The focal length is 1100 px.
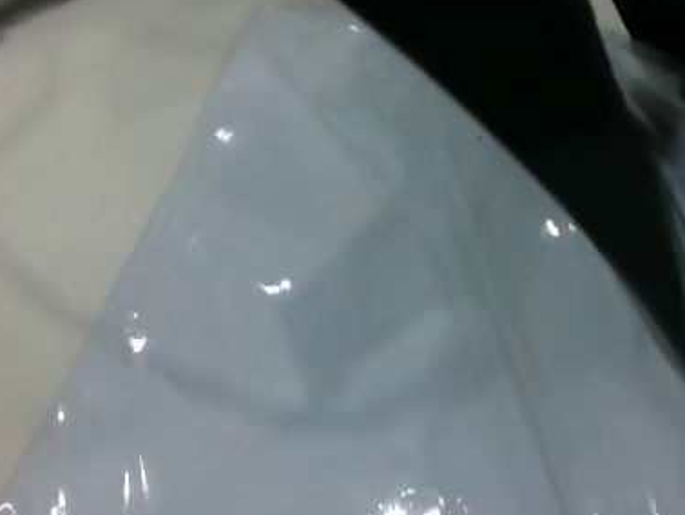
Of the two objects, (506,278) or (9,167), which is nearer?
(506,278)

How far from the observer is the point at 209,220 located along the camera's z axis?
0.923ft

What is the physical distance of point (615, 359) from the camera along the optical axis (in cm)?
24.0

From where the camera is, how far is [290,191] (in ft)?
0.91

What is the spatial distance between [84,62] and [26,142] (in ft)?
0.09

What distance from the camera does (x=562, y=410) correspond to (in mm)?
239

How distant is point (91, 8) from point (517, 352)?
0.490 ft

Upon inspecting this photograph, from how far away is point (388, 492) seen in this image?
0.24 metres

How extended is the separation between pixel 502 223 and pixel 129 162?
0.10 m

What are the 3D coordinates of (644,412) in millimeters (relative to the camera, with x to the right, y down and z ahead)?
(65, 33, 234)

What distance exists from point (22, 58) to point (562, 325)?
0.16 metres

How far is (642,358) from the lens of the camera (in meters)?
0.24

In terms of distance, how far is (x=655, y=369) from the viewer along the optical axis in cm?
23.6

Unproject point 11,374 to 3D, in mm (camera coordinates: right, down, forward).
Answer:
(-80, 28, 273)

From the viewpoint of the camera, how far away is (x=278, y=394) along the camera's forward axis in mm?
260

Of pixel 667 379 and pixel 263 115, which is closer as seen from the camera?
pixel 667 379

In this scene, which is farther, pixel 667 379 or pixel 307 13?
pixel 307 13

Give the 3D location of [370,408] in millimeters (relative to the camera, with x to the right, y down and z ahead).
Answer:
(6, 35, 252)

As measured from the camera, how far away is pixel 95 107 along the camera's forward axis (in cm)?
29.3

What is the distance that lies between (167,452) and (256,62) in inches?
4.01

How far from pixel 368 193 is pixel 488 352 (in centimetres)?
5.1
